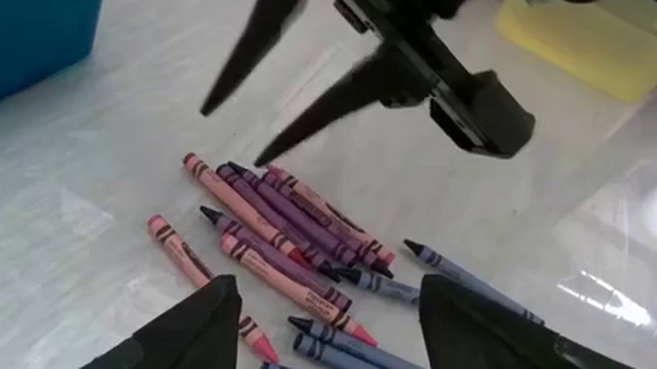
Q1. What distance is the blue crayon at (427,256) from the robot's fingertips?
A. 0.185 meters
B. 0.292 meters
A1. A.

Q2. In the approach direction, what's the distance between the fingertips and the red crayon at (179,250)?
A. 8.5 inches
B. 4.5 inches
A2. B.

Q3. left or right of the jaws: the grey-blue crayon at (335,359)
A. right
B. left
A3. A.

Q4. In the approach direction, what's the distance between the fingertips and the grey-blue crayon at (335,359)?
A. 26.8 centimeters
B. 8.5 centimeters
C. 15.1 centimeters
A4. B.

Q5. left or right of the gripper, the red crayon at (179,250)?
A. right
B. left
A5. B.

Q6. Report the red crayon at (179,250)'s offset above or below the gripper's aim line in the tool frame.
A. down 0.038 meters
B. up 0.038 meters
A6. A.

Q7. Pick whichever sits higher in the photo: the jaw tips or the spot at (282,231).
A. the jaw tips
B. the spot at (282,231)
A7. B.

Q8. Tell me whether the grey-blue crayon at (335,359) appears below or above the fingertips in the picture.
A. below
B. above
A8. A.

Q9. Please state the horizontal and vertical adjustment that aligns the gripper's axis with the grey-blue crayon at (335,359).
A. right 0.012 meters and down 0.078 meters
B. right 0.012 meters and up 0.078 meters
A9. A.

